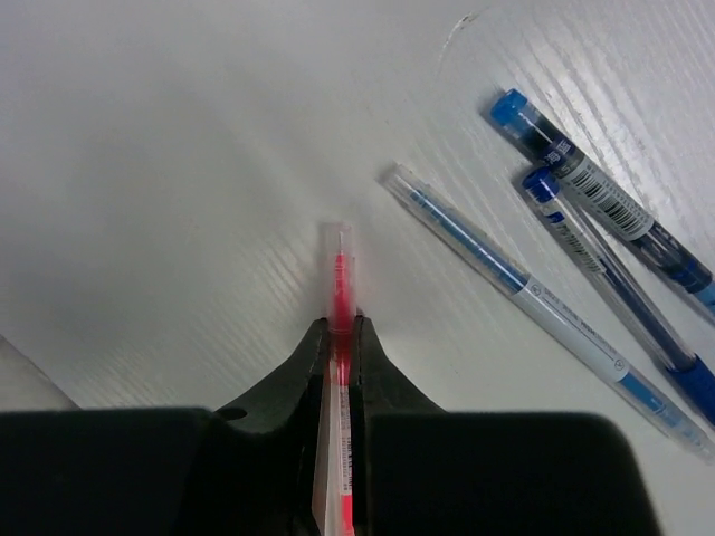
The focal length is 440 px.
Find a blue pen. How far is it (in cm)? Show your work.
Location: (470, 242)
Edge pixels: (540, 325), (561, 302)
Span in the image = sqrt((561 - 540)**2 + (325 - 302)**2) = 31 px
Real span ~ 1.0 cm
Depth = focal length * real span / span in the image = 440 * 1.0 / 31 = 14.2 cm
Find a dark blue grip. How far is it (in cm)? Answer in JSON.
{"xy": [696, 380], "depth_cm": 14.4}
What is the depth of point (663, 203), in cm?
13.1
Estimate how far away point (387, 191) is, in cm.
13.2
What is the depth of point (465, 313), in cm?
14.5
